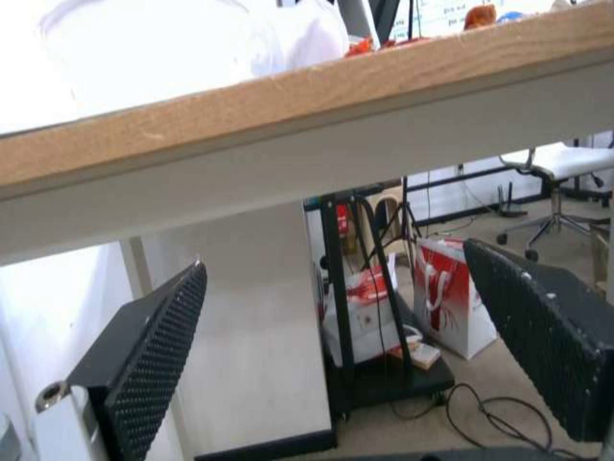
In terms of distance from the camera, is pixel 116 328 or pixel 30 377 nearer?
pixel 116 328

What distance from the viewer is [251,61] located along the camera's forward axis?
0.890 feet

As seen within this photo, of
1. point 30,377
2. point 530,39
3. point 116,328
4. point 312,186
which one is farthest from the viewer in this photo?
point 30,377

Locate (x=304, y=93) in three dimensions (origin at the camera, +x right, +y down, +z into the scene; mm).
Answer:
(-1, -64, 189)

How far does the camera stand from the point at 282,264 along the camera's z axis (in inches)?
35.21

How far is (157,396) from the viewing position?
0.08m

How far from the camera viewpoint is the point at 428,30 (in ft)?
8.04

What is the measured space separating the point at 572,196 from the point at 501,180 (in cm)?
55.1

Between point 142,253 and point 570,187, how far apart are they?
337.8 centimetres

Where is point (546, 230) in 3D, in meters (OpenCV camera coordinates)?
(1.649, -0.021, 2.118)

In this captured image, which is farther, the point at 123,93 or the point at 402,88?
the point at 123,93

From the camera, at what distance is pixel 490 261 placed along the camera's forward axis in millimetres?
102

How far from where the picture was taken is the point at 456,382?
112.0 centimetres

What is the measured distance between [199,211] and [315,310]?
67.0 cm

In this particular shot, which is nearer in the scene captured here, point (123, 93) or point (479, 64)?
point (479, 64)

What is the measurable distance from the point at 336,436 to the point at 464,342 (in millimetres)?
591

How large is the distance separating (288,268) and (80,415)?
83.7 cm

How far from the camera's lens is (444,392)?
3.565 feet

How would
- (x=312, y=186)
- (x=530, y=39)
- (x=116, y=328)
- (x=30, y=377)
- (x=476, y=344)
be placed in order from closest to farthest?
(x=116, y=328), (x=530, y=39), (x=312, y=186), (x=30, y=377), (x=476, y=344)

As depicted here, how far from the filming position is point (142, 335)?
3.13 inches

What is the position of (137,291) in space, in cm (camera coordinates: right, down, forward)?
(-42.1, 10.6, 77.3)

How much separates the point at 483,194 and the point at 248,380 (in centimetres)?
280.1

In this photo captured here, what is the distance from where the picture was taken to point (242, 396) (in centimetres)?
95.3
